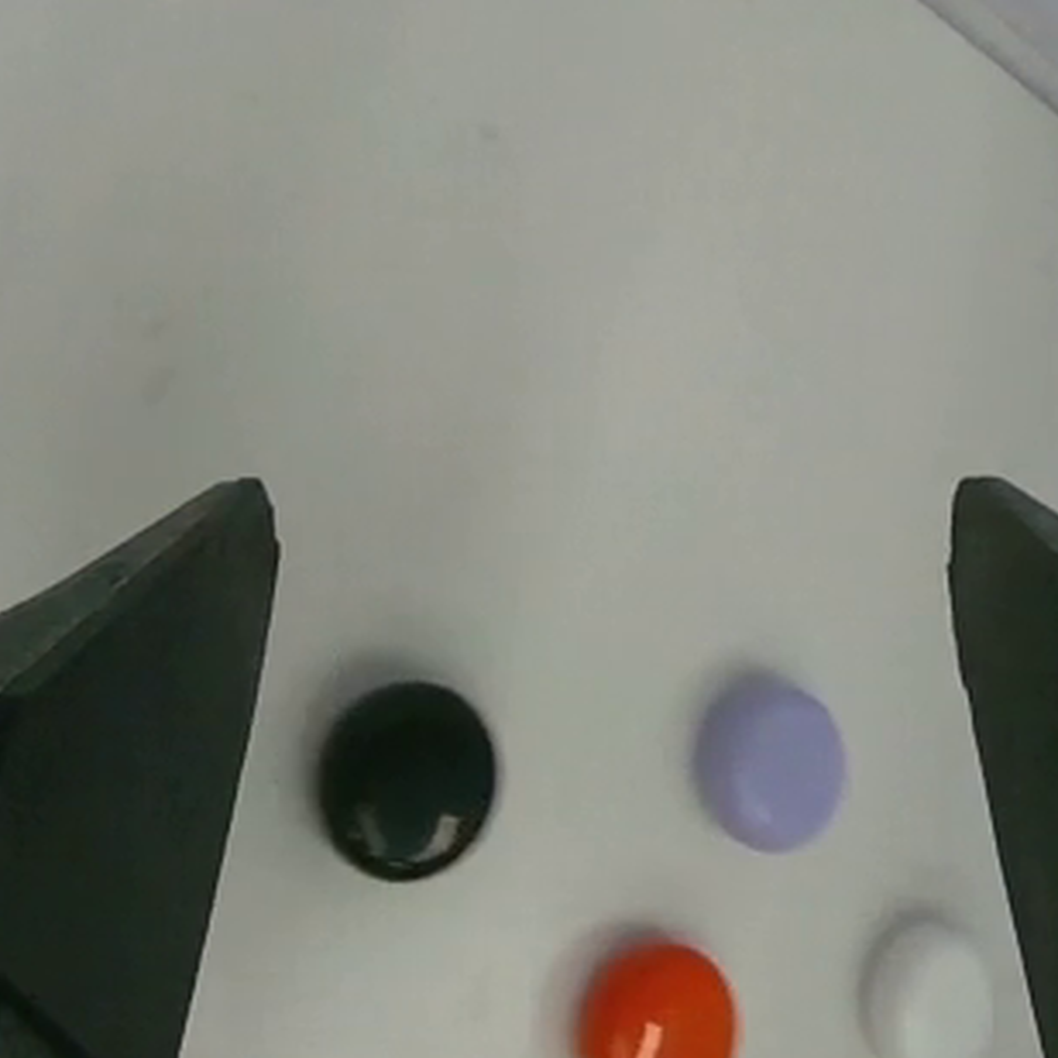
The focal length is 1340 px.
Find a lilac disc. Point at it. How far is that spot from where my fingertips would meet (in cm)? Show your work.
Where the fingertips would meet: at (608, 511), depth ~ 14.9 cm
Lilac disc: at (771, 750), depth ~ 39.5 cm
Ahead = object depth - fingertip depth = 39.5 - 14.9 = 24.6 cm
Right of the fingertips ~ 4.4 cm
Down from the fingertips ~ 10.3 cm
Distance = sqrt(ahead**2 + right**2 + down**2) = sqrt(24.6**2 + 4.4**2 + 10.3**2) = 27.0 cm
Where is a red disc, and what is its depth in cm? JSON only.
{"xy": [657, 1025], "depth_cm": 35.9}
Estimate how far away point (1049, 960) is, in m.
0.117
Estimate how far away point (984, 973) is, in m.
0.458
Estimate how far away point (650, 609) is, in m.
0.399
